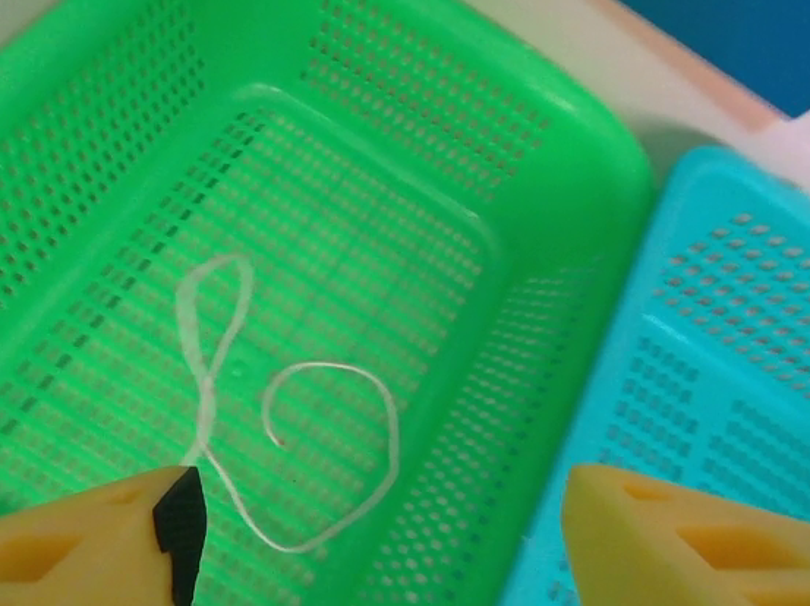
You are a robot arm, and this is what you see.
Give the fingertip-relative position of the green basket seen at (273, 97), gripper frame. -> 6.2 cm to the left, 2.3 cm up and 27.9 cm forward
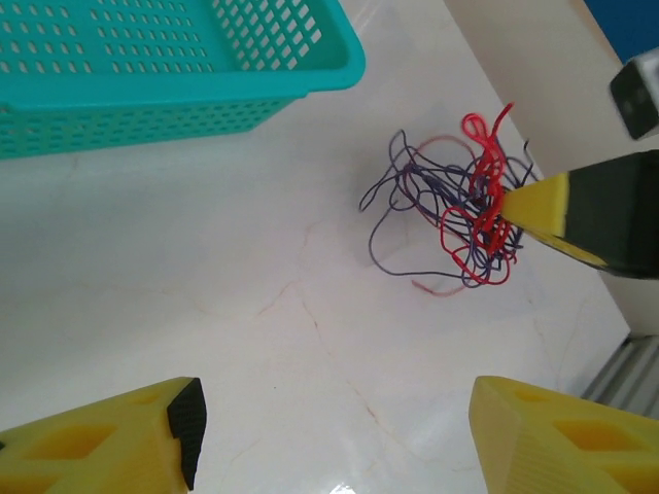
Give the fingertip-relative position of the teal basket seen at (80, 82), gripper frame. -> 10.2 cm to the left, 6.2 cm up and 10.2 cm forward
